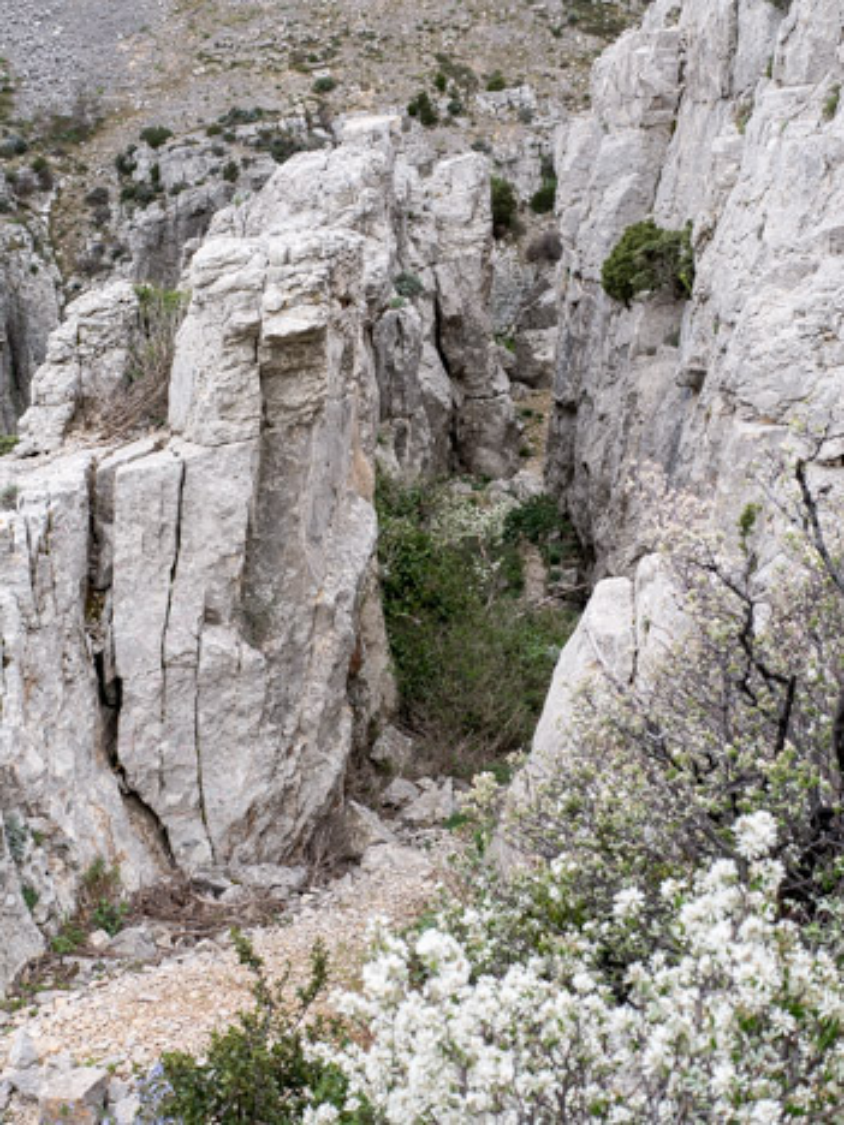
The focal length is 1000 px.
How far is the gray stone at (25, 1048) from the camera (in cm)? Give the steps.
Opposite edges: (23, 1028), (23, 1069)
Actual size ≈ 33.5 cm
Size in the image = 1069 - 1028 = 41 px
Depth = focal length × actual size / size in the image = 1000 × 33.5 / 41 = 817.1 cm
